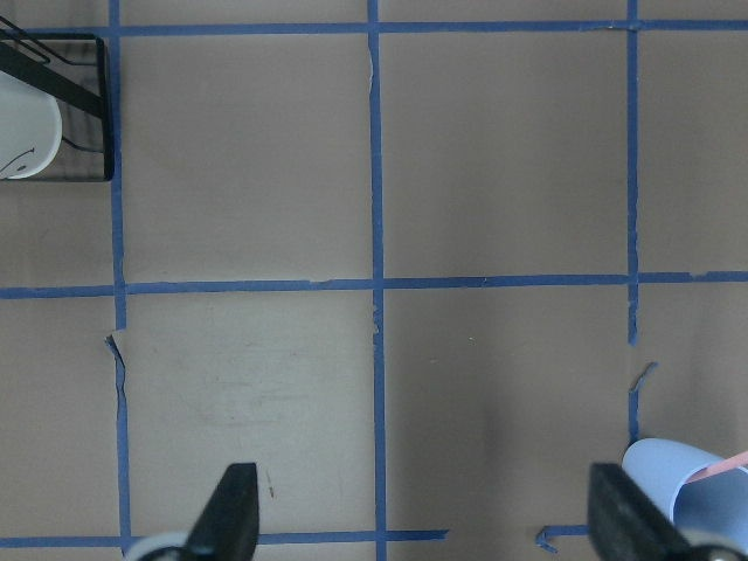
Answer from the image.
what's the side-to-side gap from the fingers to the cup near (707, 508)
Use millimetres. Count right as positive. -> +270
Using the camera on my hand, how far up or down is the cup near (707, 508) from where I point, in millimetres? Count down as positive. -> +171
How far past the fingertips, in the pointing direction, is the cup near (707, 508), in millimetres? -> 289
